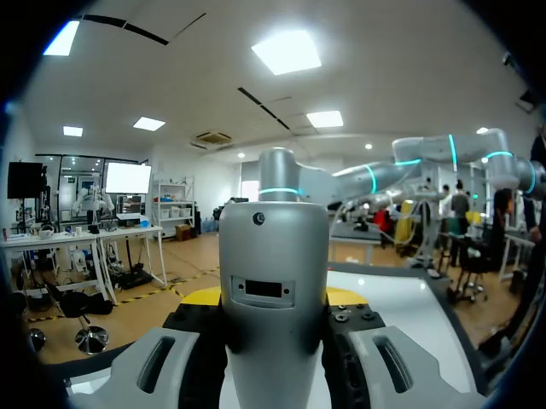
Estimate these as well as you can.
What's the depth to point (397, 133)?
3.08 metres
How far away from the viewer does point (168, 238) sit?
4.03 metres
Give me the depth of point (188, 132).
3.47 metres
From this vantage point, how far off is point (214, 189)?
5.52 metres
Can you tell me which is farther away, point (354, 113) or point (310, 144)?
Point (310, 144)
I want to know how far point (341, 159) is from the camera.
4.93 metres
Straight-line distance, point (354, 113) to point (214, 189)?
4.54 metres
